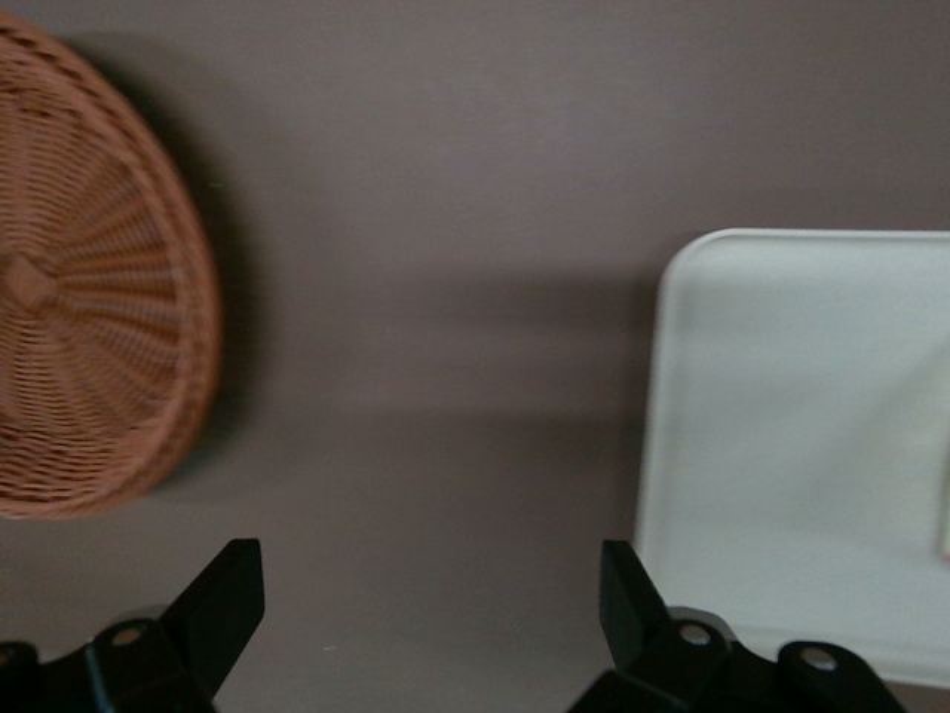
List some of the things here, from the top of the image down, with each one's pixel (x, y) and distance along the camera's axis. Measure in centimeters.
1. brown wicker basket: [110, 320], 36.0 cm
2. white plastic tray: [797, 461], 32.7 cm

